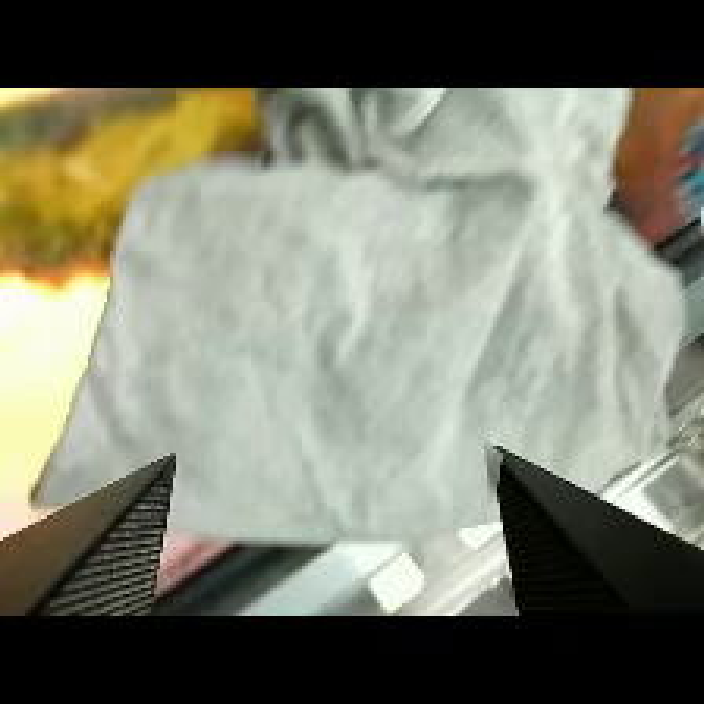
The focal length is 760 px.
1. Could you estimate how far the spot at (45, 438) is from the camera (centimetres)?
About 37 centimetres
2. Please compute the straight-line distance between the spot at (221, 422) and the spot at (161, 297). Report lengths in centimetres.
About 8 centimetres
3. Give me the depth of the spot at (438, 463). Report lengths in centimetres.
About 48 centimetres
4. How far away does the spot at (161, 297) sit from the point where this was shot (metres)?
About 0.38 metres
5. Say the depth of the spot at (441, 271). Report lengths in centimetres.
About 44 centimetres
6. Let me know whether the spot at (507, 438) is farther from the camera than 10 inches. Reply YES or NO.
YES
